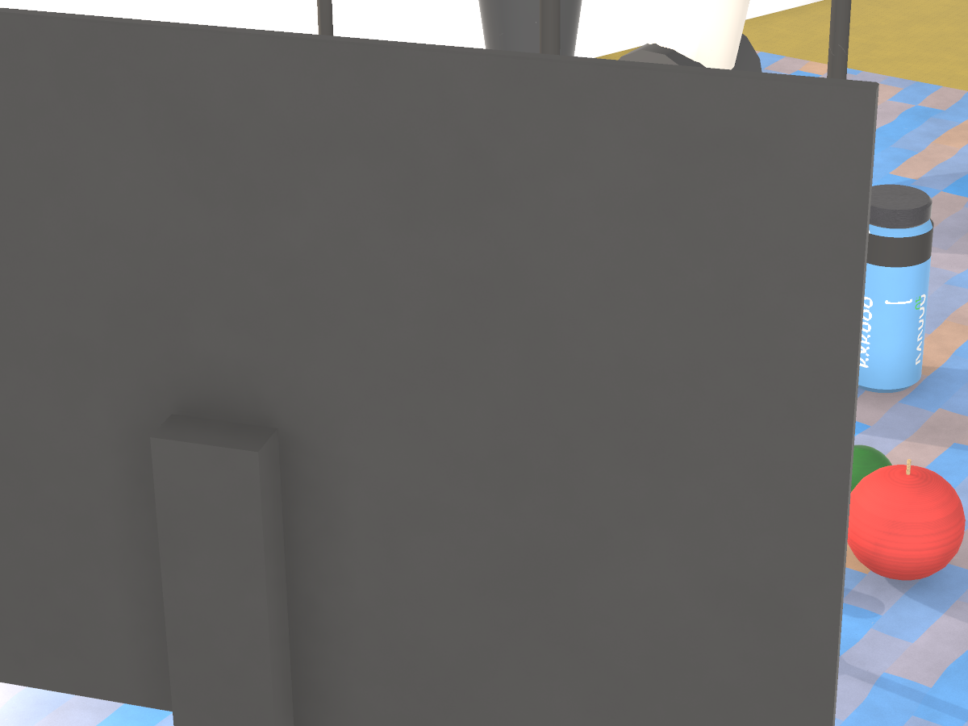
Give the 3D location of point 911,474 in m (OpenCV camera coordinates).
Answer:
(0.276, 0.072, 1.477)

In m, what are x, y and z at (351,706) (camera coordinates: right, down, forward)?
(-0.067, 0.173, 1.151)

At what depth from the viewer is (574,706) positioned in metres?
1.111

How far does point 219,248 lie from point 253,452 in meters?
0.097

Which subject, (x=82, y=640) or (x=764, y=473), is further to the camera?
(x=82, y=640)

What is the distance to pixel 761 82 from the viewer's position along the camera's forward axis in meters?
0.950

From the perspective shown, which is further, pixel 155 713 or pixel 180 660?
pixel 155 713

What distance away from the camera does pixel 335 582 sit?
1.121 meters

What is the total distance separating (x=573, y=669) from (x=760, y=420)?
0.169 meters

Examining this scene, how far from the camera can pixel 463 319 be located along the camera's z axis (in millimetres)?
1038

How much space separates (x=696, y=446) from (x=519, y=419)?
8.3cm

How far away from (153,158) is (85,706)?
451mm

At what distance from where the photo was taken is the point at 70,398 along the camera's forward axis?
1121 millimetres

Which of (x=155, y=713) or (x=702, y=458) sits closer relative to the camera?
(x=702, y=458)

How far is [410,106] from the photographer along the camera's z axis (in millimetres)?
1001

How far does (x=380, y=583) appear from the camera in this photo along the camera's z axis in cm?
111.4

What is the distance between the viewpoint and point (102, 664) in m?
1.187

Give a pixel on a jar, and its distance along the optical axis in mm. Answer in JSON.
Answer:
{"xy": [895, 288], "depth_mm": 1700}
